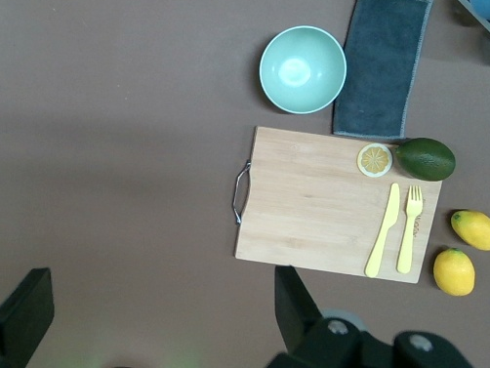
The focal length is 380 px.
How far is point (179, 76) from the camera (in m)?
0.63
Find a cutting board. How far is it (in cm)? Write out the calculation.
Position in the image: (311, 216)
Opposite edges: (248, 192), (433, 217)
Apparent size = √((433 - 248)² + (217 - 192)²) = 187 px
Actual size ≈ 32.1 cm
Distance = focal length × actual size / apparent size = 380 × 32.1 / 187 = 65.2 cm
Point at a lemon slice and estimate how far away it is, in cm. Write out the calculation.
Position in the image: (375, 160)
Opposite edges: (357, 160), (391, 160)
Apparent size = 391 - 357 = 34 px
Actual size ≈ 5.7 cm
Distance = focal length × actual size / apparent size = 380 × 5.7 / 34 = 63.7 cm
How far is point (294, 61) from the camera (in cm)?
61.0
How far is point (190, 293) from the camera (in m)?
0.68
